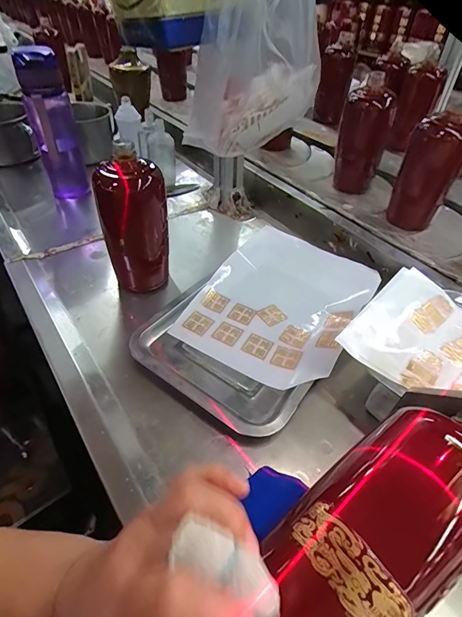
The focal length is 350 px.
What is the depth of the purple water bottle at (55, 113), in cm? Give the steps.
Endpoints: (29, 45), (75, 198)
Real size ~ 27.8 cm
Size in the image = sqrt((75 - 29)**2 + (198 - 45)**2) = 160 px
Depth = focal length * real size / size in the image = 350 * 27.8 / 160 = 60.8 cm
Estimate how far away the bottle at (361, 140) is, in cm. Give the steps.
Endpoints: (379, 71), (348, 194)
Real size ~ 22.8 cm
Size in the image = sqrt((379 - 348)**2 + (194 - 71)**2) = 127 px
Depth = focal length * real size / size in the image = 350 * 22.8 / 127 = 62.8 cm
